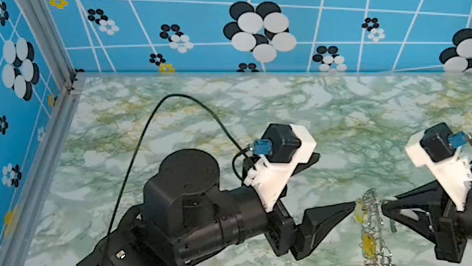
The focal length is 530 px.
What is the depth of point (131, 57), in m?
1.23
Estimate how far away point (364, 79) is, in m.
1.22
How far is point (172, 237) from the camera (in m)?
0.49
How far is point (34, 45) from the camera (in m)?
1.13
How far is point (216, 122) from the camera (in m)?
0.50
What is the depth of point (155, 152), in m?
1.08
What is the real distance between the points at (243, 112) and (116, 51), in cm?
33.3
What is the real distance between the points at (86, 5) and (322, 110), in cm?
55.2
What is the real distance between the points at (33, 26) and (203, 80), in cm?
37.5
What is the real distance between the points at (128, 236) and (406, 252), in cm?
57.8
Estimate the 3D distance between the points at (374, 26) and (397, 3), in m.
0.08
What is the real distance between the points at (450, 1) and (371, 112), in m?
0.29
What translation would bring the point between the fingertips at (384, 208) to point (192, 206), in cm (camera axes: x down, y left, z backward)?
-3.0, 20.9, 17.6
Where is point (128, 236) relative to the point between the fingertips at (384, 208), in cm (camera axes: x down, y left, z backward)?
0.6, 28.0, 13.6
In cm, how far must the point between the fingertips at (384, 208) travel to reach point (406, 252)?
32.8
